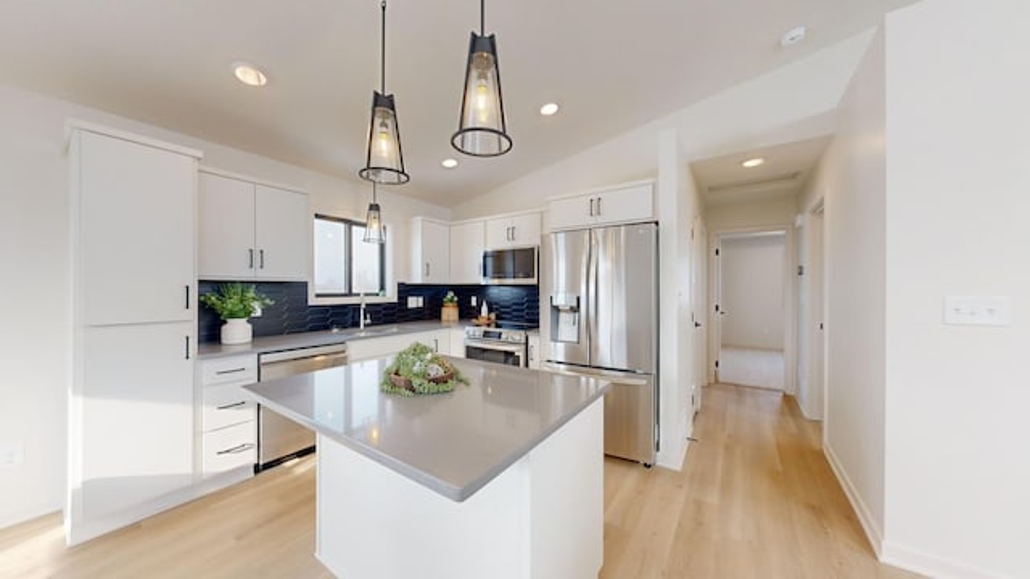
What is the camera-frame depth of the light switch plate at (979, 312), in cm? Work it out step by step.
Edges: (943, 310), (1008, 311)
Actual size parallel to the image plane ≈ 29.0 cm
Apparent size = sqrt((1008 - 943)^2 + (311 - 310)^2) = 65 px
Focal length ≈ 360 px
Distance from the camera = focal length * actual size / apparent size = 360 * 29.0 / 65 = 160.6 cm
